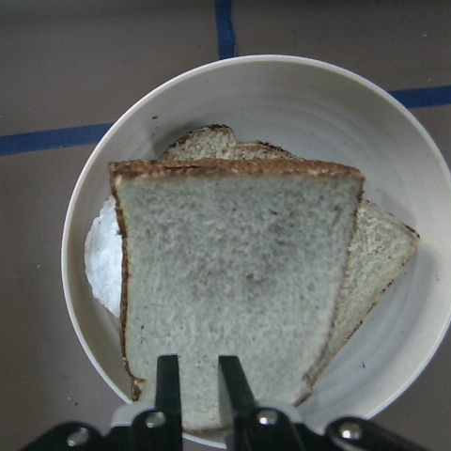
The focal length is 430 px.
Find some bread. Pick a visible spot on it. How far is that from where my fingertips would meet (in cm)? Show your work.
Where the fingertips would meet: pixel (198, 385), depth ≈ 16.0 cm
Bread: pixel (233, 268), depth ≈ 19.9 cm
Forward = object depth − fingertip depth = 19.9 − 16.0 = 3.9 cm
Right of the fingertips ≈ 1.9 cm
Down from the fingertips ≈ -3.9 cm
Distance = √(forward² + right² + down²) = √(3.9² + 1.9² + (-3.9)²) = 5.8 cm
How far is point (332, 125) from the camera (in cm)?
21.9
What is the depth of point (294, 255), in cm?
20.4
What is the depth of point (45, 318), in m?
0.24
